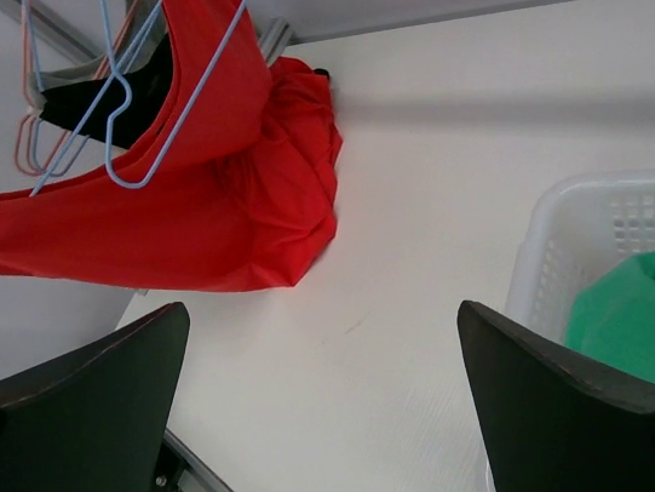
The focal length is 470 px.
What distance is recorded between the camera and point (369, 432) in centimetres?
48.4

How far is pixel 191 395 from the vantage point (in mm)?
660

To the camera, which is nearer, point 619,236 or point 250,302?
point 619,236

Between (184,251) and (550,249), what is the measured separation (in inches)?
15.07

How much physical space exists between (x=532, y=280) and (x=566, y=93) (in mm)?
296

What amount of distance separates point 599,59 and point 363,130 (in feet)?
1.012

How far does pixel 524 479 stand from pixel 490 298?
0.394 meters

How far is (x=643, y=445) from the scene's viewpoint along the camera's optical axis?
62 mm

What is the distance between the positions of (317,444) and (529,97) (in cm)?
46.9

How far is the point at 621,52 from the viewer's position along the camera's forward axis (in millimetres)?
520

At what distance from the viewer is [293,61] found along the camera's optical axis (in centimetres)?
79.2

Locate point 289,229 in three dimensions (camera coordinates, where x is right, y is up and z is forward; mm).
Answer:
(-52, 22, 655)

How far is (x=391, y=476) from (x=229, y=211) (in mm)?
384

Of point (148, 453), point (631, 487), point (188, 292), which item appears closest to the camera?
point (631, 487)

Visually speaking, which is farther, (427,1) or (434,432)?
(427,1)

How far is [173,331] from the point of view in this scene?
0.137 m

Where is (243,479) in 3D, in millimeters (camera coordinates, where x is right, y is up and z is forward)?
(-99, -275, 547)

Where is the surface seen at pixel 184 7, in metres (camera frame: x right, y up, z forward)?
(-0.146, 0.243, 0.485)

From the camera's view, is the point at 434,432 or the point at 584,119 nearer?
the point at 434,432

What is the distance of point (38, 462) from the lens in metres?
0.074

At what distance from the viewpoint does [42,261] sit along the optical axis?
0.412m

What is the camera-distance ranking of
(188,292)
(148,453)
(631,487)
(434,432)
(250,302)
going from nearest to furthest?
(631,487) → (148,453) → (434,432) → (250,302) → (188,292)

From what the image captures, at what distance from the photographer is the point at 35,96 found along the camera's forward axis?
48.1 cm
